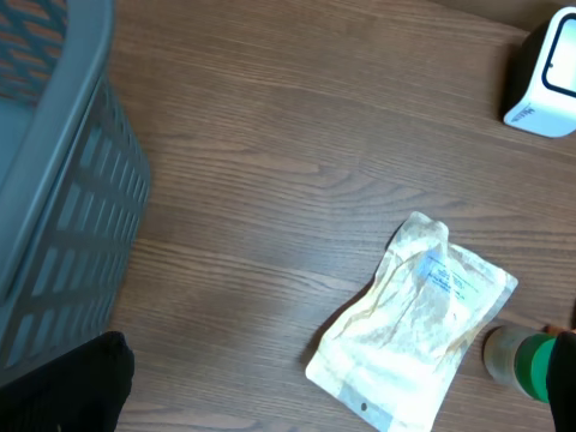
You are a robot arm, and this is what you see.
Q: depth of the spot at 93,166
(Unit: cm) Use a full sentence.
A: Along the camera's viewing axis, the spot at 93,166 is 25.3 cm out.
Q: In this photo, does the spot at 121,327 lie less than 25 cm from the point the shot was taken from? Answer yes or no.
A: no
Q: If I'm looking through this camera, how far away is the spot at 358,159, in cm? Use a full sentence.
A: In this image, the depth of the spot at 358,159 is roughly 45.9 cm.
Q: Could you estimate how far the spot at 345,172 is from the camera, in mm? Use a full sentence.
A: From where the picture was taken, the spot at 345,172 is about 456 mm away.
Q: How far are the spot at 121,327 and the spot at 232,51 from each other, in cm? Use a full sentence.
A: From the spot at 121,327 to the spot at 232,51 it is 33.2 cm.
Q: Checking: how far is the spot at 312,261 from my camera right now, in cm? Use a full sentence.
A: The spot at 312,261 has a depth from the camera of 43.9 cm.
